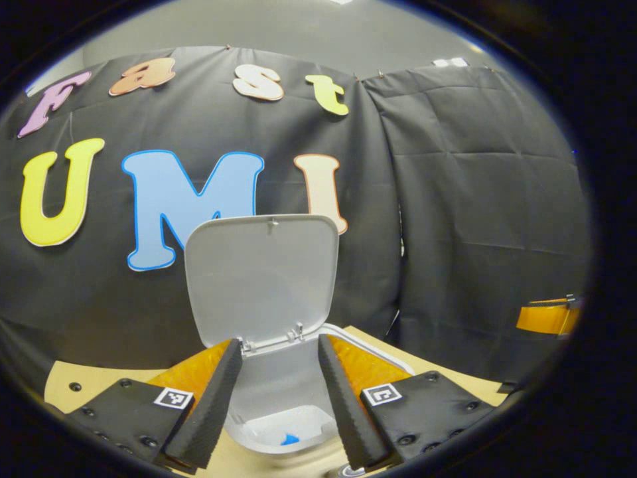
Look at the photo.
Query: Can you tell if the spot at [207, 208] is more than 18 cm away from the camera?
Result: Yes.
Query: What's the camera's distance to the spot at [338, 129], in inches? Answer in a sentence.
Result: The range from the camera to the spot at [338, 129] is 22.1 in.
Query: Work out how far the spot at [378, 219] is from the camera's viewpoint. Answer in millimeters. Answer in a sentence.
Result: The distance between the lens and the spot at [378, 219] is 648 mm.
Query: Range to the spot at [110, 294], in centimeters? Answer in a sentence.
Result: The spot at [110, 294] appears at a camera distance of 28.2 cm.
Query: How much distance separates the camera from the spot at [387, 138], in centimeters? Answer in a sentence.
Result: The distance from the camera to the spot at [387, 138] is 63.2 cm.
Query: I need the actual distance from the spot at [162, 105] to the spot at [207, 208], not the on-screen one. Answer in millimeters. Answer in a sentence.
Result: The straight-line distance between the spot at [162, 105] and the spot at [207, 208] is 351 mm.
